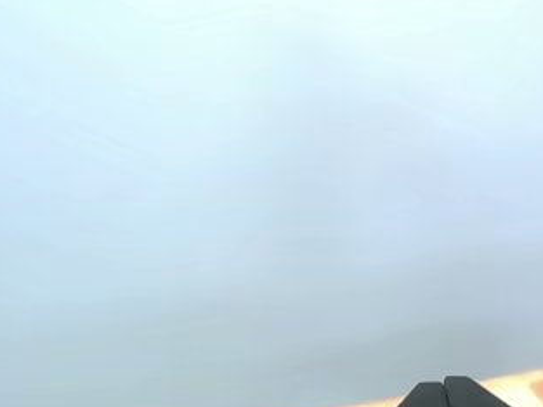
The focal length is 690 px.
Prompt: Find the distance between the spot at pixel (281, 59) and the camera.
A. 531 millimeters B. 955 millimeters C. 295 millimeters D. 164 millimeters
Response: B

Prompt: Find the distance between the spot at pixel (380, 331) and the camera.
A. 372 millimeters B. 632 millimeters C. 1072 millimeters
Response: C

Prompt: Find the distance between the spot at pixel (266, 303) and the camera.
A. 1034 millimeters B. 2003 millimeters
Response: A

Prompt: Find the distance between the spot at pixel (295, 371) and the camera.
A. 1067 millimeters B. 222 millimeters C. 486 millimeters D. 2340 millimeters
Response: A

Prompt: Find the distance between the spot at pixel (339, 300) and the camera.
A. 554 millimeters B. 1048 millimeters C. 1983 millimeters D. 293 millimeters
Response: B

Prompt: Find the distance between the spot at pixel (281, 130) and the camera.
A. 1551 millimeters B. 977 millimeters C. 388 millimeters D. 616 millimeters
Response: B

